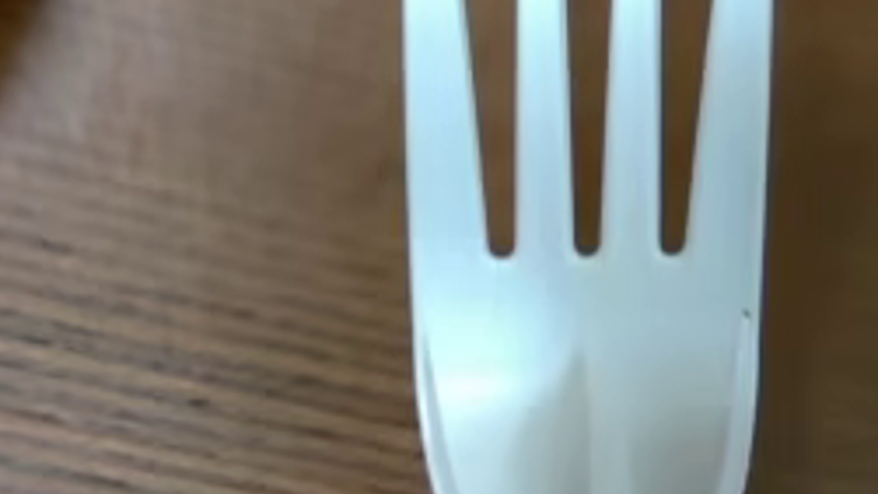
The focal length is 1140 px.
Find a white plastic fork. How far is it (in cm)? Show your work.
Location: (582, 348)
Edge pixels: (414, 273), (760, 273)
Size in the image = 760 - 414 = 346 px
True size ≈ 3.3 cm
Depth = focal length × true size / size in the image = 1140 × 3.3 / 346 = 10.9 cm
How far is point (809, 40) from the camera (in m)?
0.107
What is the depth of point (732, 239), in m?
0.107
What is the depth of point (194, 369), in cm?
10.6
